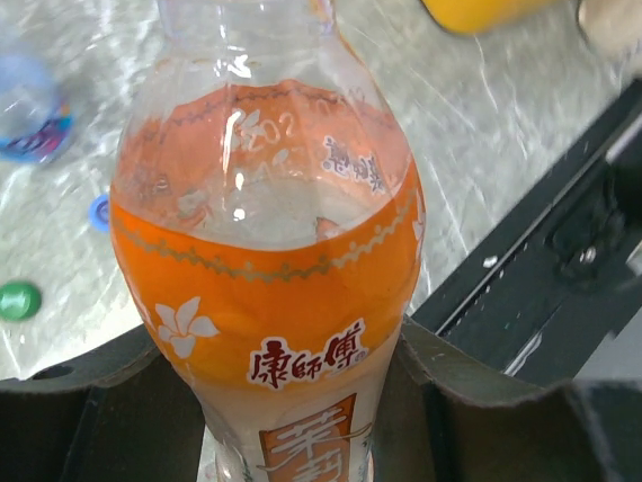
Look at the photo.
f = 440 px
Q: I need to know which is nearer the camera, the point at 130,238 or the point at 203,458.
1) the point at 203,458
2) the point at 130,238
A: 2) the point at 130,238
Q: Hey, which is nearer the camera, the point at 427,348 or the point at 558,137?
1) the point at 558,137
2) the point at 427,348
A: 2) the point at 427,348
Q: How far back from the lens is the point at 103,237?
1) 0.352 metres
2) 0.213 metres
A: 1) 0.352 metres
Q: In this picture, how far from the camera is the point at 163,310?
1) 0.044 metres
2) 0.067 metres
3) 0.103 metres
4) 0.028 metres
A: 2) 0.067 metres
